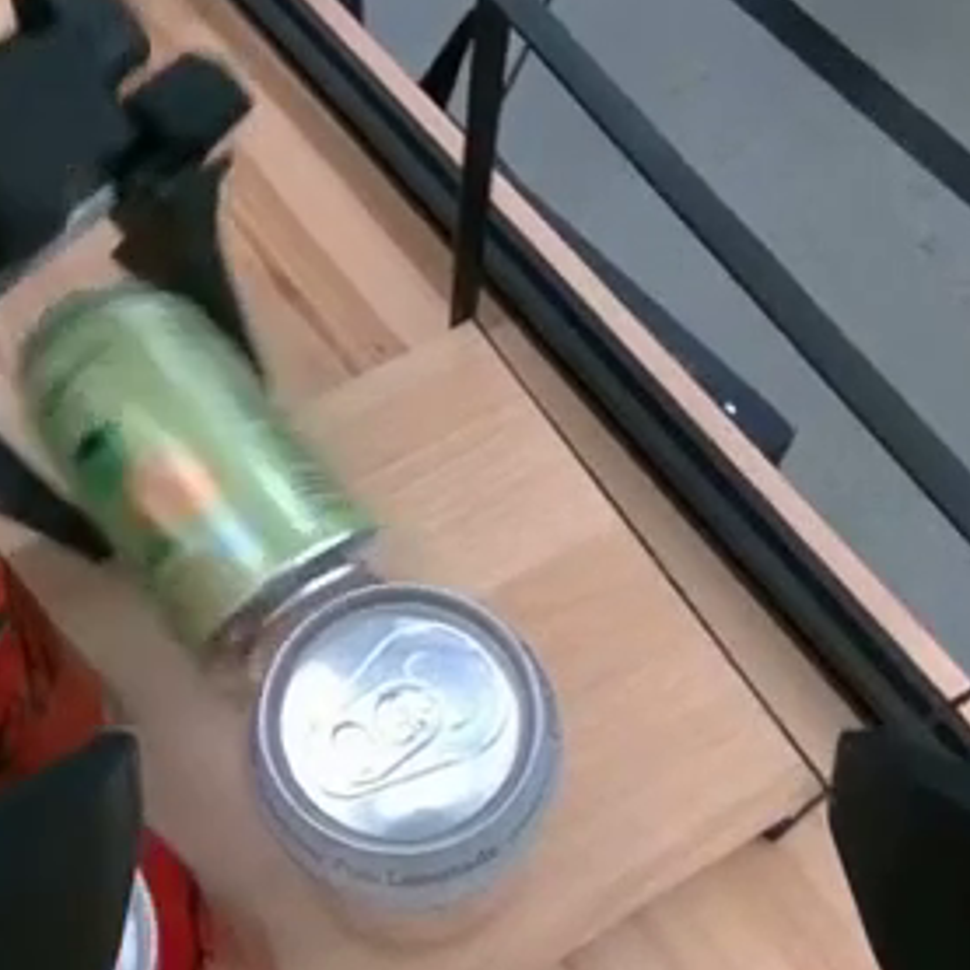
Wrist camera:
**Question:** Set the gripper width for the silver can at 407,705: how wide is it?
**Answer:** 6.2 cm

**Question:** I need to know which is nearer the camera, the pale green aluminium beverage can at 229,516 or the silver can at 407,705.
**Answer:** the silver can

